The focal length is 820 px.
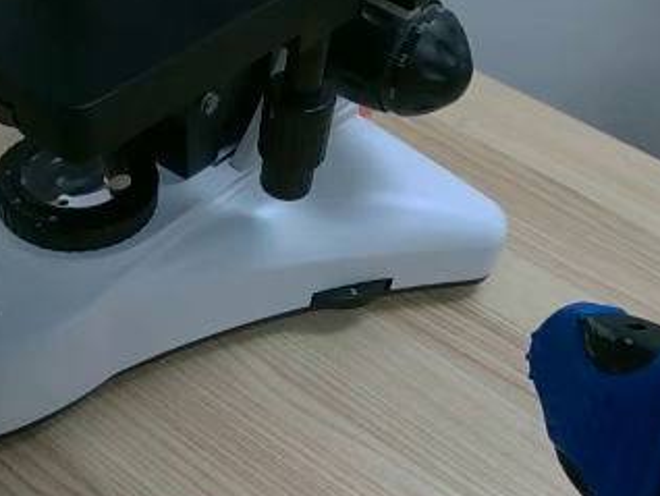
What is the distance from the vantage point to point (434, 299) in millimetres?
428

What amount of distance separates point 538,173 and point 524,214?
0.148 feet

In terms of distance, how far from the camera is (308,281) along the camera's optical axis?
14.84 inches

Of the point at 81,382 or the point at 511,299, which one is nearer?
the point at 81,382

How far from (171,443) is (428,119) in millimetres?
298

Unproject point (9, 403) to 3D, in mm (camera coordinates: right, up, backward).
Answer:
(-124, -60, -306)

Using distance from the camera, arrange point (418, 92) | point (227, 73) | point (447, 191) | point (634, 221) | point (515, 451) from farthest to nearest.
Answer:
point (634, 221), point (447, 191), point (515, 451), point (418, 92), point (227, 73)

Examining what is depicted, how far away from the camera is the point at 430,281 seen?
1.362 ft

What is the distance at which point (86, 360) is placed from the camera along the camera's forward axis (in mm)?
320

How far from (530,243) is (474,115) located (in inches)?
4.83

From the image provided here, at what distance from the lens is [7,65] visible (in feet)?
0.663

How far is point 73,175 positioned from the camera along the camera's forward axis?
32.0 centimetres

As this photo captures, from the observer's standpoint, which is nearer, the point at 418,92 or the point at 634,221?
the point at 418,92

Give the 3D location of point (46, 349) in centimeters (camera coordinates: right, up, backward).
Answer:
(-10.8, -3.9, -30.2)

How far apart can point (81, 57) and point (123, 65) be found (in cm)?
1.1

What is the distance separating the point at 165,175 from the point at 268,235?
52 millimetres

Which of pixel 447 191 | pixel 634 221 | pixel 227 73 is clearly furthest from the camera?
pixel 634 221

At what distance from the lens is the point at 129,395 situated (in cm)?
35.4

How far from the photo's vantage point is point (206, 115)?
33.4 cm

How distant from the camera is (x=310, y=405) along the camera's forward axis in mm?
367

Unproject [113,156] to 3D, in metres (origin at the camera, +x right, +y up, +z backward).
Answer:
(-0.088, 0.037, -0.330)

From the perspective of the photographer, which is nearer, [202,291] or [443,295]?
[202,291]
